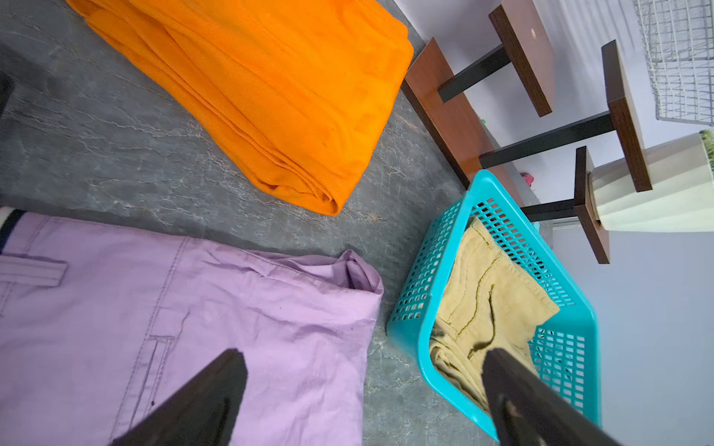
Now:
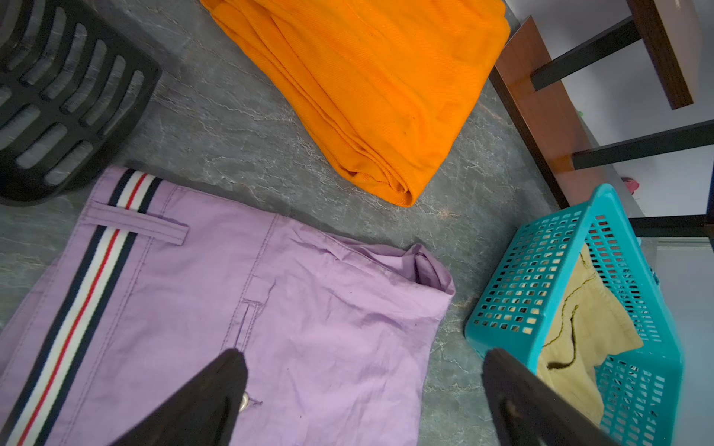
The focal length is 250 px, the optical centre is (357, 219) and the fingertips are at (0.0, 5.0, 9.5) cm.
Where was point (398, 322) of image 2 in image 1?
[333, 330]
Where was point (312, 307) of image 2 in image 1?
[237, 331]
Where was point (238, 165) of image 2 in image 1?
[135, 188]
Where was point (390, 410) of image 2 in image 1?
[331, 420]
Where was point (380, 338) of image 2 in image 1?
[316, 349]
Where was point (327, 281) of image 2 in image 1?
[253, 301]
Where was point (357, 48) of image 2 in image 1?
[266, 63]
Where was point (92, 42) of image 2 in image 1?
out of view
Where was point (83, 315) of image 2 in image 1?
out of view
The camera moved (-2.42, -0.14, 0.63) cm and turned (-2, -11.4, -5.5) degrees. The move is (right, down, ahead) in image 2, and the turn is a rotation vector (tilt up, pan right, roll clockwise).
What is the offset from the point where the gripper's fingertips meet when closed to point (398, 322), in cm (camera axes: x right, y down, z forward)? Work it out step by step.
Same point in image 1: (333, 330)
Lens distortion: small
Corrected for the turn = (333, 330) rotated by (2, 11.4, 5.5) degrees = (373, 319)
Shift in x = 373 - 398 = -25 px
Pixels from centre = 373 - 357 = 16 px
Depth = (focal length × move right - pixels from centre × move ahead) / shift = (250 × (-2.42) - 16 × 0.63) / (-25) = (-605 - 10.08) / (-25) = -615.08 / (-25) = 24.6 cm
Right of the camera ≈ 4.0 cm
Down from the camera ≈ 9.5 cm
Offset = (right, down, depth) - fingertips = (4.0, 9.5, 24.6) - (0.0, 5.0, 9.5) = (4.0, 4.5, 15.1) cm
Would the fingertips close on that exact spot? no
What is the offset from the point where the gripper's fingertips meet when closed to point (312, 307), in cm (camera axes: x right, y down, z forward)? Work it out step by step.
Same point in image 1: (237, 331)
Lens distortion: small
Corrected for the turn = (237, 331) rotated by (2, 11.4, 5.5) degrees = (286, 304)
Shift in x = 286 - 312 = -26 px
Pixels from centre = 286 - 357 = -71 px
Depth = (focal length × move right - pixels from centre × move ahead) / shift = (250 × (-2.42) - (-71) × 0.63) / (-26) = (-605 - (-44.73)) / (-26) = -560.27 / (-26) = 21.5 cm
Right of the camera ≈ -3.9 cm
Down from the camera ≈ 7.1 cm
Offset = (right, down, depth) - fingertips = (-3.9, 7.1, 21.5) - (0.0, 5.0, 9.5) = (-3.9, 2.1, 12.0) cm
Would the fingertips close on that exact spot? no
